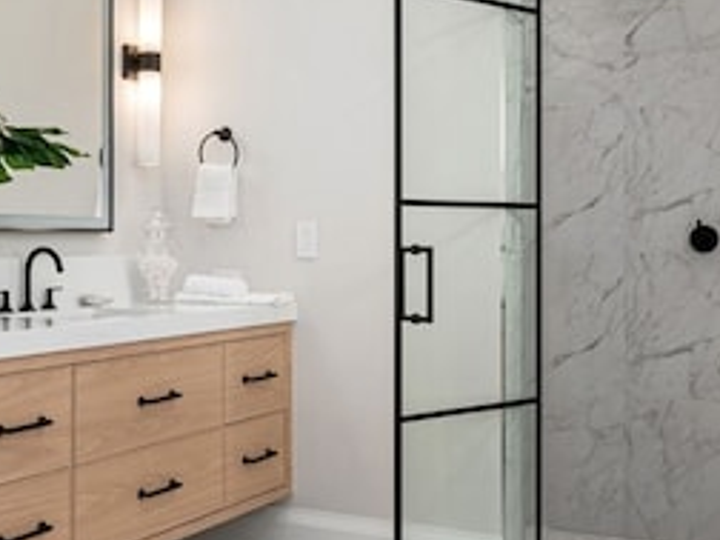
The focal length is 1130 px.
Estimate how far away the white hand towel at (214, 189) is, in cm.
388.1
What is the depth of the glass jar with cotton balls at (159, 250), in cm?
388.1
